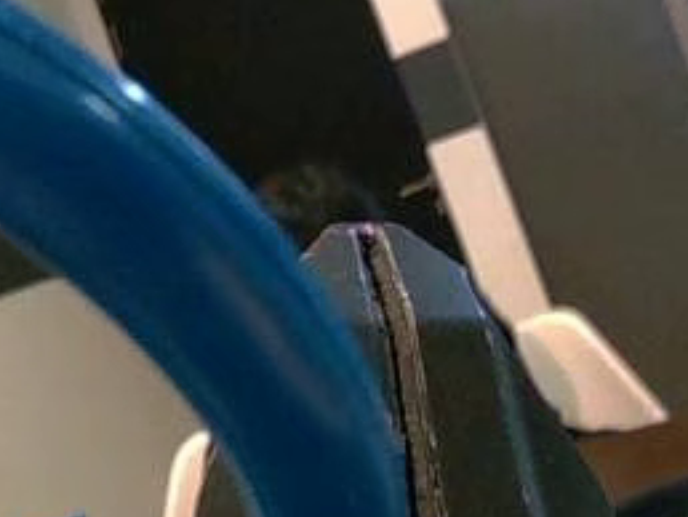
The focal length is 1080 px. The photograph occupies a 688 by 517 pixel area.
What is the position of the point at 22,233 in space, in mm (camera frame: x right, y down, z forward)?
(-14, -1, 48)

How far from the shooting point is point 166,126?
1.91 inches

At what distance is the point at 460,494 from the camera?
0.072 metres

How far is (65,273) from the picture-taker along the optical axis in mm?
50

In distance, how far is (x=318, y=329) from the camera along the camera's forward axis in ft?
0.182

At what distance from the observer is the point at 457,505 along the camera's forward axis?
2.81 inches

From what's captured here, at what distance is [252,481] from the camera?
0.057 metres

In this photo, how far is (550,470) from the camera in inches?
2.94

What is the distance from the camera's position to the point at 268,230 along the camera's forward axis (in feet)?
0.177

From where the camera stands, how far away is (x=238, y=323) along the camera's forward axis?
5.2 cm
